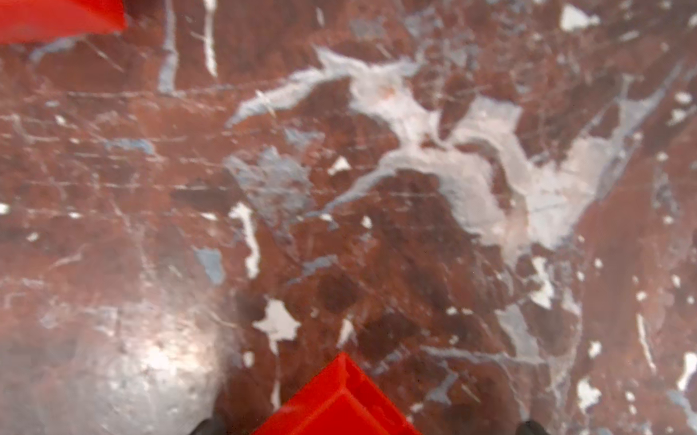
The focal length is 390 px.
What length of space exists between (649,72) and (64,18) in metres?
0.121

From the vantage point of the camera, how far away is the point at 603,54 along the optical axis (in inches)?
3.38

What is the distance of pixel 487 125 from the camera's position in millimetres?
88

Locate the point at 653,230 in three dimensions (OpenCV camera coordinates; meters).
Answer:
(0.076, 0.003, 0.093)

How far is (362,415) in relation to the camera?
0.082 metres

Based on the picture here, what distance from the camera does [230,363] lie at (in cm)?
9.6

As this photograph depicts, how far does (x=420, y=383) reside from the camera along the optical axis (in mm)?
98

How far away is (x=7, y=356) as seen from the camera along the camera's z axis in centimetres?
9.5

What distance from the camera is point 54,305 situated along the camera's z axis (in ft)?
0.305

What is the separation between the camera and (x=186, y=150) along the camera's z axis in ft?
0.288

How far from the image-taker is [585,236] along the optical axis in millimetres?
93

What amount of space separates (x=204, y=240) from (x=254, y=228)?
0.038 ft

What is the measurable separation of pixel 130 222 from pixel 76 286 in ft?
0.063

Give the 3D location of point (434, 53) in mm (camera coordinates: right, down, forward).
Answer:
(19, -34, 85)

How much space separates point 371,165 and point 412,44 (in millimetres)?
26

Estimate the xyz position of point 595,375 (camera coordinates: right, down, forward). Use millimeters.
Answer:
(65, 39, 99)
